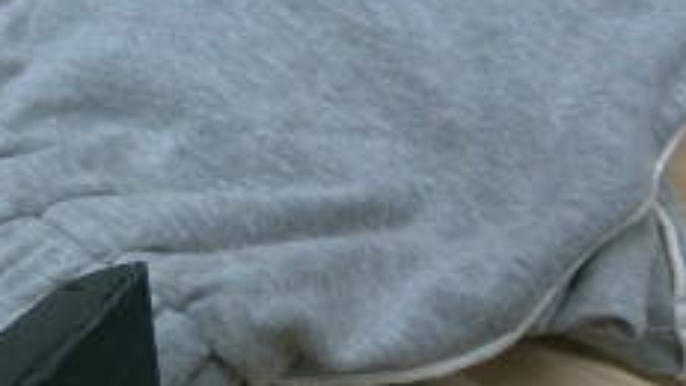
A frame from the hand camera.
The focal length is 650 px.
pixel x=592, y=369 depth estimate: 5.9 inches
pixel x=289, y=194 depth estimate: 5.4 inches
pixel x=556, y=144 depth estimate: 5.5 inches
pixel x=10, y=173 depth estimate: 5.4 inches
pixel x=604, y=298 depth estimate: 4.6 inches
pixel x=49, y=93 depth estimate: 6.0 inches
